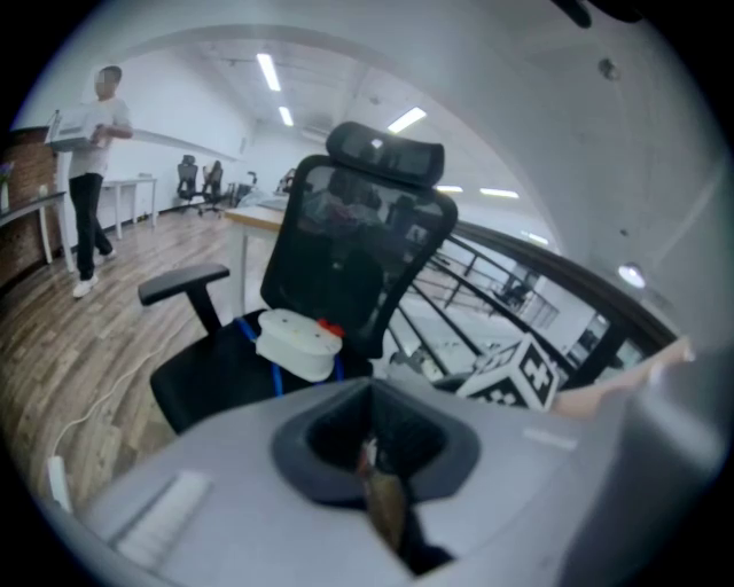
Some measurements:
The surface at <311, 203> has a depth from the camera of 18.7 inches.
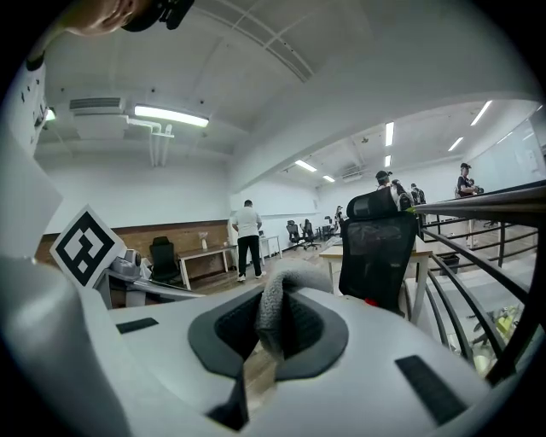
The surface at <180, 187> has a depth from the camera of 100.9 inches.
